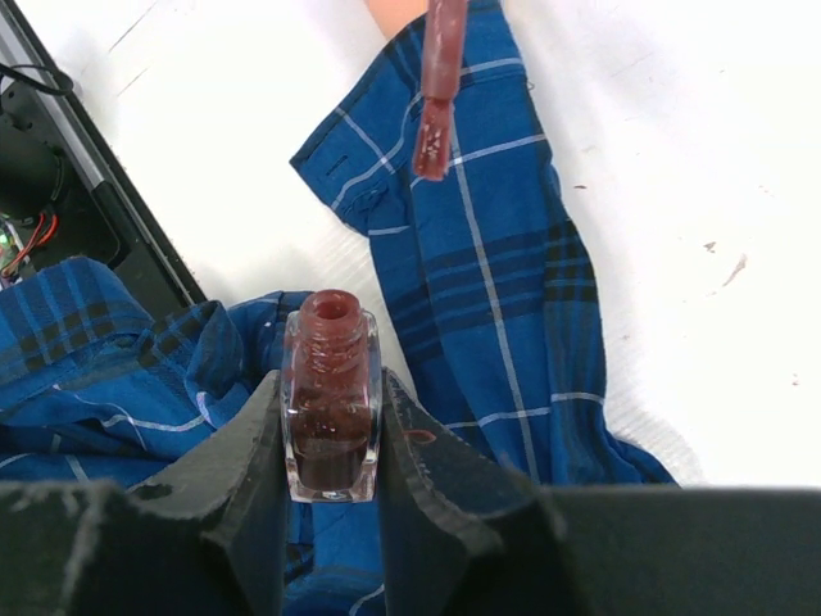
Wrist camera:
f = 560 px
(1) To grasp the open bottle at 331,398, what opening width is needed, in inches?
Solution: About 0.8 inches.
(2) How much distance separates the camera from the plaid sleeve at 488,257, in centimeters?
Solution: About 26.1 centimeters.
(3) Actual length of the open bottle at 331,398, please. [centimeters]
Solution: About 4.6 centimeters.
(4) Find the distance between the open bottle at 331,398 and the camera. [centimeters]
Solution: About 10.7 centimeters.
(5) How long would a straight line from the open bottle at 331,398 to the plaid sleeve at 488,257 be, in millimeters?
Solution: About 175 millimeters.
